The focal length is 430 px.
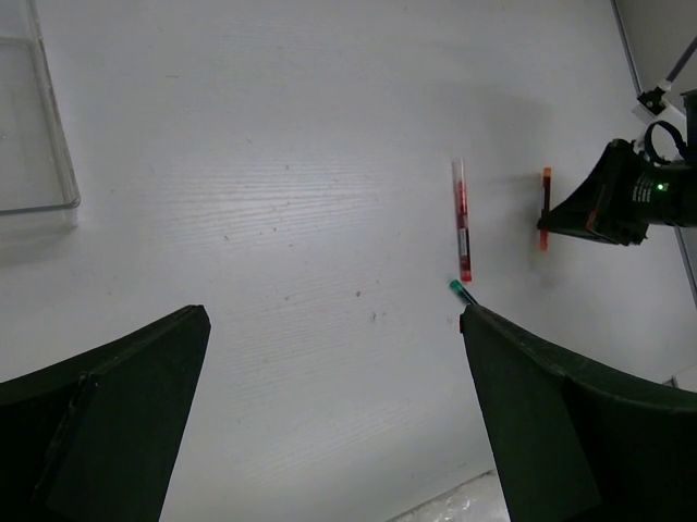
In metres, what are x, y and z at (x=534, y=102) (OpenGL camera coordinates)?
(0.243, 0.219, -0.564)

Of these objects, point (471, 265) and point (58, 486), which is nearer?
point (58, 486)

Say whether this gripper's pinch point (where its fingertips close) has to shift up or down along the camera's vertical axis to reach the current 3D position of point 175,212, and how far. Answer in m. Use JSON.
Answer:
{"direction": "up", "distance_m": 0.061}

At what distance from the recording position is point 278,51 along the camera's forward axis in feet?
1.352

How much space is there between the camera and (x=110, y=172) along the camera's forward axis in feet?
1.088

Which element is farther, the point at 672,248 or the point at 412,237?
the point at 672,248

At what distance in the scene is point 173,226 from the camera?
345mm

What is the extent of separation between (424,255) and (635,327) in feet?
1.156

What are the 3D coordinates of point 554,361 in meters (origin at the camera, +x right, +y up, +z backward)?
(0.044, -0.020, -0.091)

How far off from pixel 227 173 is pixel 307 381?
195mm

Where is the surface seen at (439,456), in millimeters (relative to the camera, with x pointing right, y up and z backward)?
(86, -185, -415)

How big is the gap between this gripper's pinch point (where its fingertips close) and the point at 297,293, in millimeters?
235

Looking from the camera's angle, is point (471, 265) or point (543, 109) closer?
point (471, 265)

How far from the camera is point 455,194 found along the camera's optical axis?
47.8 centimetres

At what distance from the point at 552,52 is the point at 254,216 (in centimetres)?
50.7

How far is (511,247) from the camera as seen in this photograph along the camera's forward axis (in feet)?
1.645

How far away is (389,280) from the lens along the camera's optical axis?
0.423 m

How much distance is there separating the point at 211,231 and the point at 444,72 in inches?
13.25

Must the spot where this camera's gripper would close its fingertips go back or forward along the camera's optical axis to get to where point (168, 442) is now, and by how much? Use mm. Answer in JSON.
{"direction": "back", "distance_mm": 31}

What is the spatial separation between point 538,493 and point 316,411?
297 millimetres

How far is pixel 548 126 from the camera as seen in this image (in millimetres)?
568

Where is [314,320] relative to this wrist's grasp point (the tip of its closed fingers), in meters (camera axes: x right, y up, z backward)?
(-0.028, -0.031, -0.234)

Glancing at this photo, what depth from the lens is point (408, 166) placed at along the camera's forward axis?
0.457 m

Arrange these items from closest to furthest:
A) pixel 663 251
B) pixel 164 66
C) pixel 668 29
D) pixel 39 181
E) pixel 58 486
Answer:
pixel 58 486 → pixel 39 181 → pixel 164 66 → pixel 663 251 → pixel 668 29

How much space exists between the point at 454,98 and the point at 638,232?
0.817 feet

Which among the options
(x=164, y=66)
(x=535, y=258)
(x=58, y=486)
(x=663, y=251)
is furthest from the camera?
(x=663, y=251)

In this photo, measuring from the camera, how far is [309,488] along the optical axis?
35.7 centimetres
